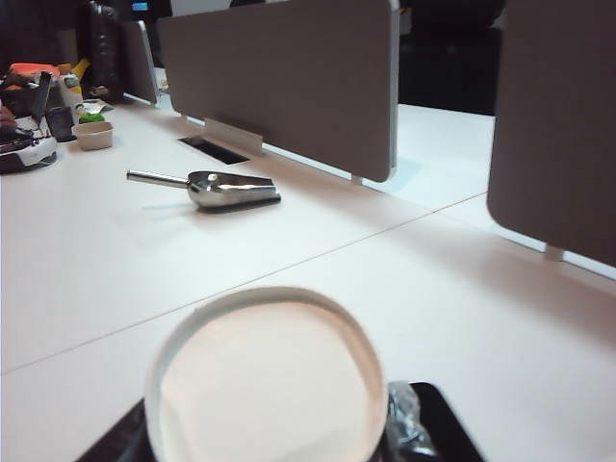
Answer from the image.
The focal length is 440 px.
> How far from the camera would you say the spot at pixel (556, 70) is?
a: 23.3 cm
b: 49.0 cm
b
> Between the spot at pixel (89, 204) and the spot at pixel (375, 331), what's the distance?
a: 248.0 cm
b: 101.7 cm
c: 65.1 cm
d: 158.8 cm
c
> Is the spot at pixel (89, 204) further away from the camera than the spot at pixel (172, 375)?
a: Yes
b: No
a
